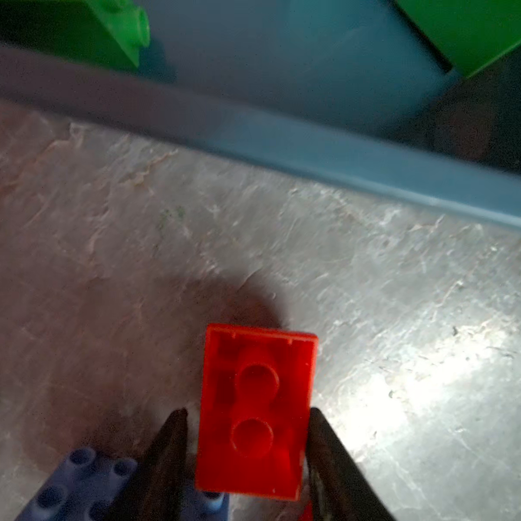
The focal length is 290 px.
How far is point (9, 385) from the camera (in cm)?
11.2
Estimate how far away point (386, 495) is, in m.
0.112
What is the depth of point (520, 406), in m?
0.107
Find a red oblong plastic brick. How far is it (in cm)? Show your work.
Pixel: (258, 371)
Edges: (201, 406), (308, 417)
Size in the image = sqrt((308 - 201)^2 + (417 - 406)^2) = 108 px
Actual size: about 3.2 cm
Distance = focal length * actual size / size in the image = 290 * 3.2 / 108 = 8.6 cm
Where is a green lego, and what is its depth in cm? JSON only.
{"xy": [90, 31], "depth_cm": 7.7}
